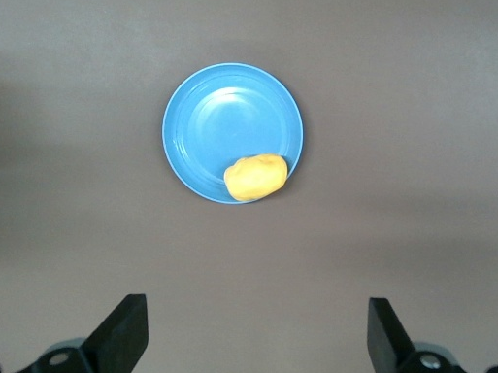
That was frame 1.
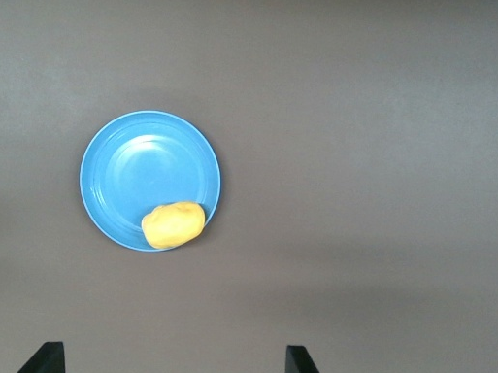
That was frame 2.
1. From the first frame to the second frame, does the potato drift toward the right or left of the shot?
left
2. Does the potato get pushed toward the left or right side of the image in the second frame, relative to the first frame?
left
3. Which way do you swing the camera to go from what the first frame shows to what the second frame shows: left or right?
right
